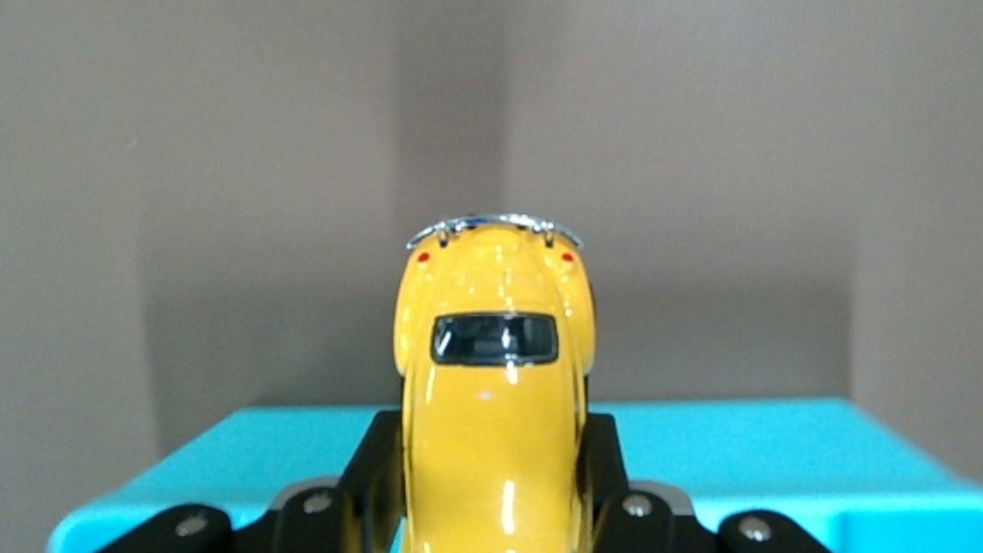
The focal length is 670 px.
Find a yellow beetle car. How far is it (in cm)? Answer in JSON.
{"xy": [494, 332], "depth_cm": 13.6}
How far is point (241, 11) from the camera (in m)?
0.27
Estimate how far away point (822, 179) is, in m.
0.28
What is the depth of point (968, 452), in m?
0.30
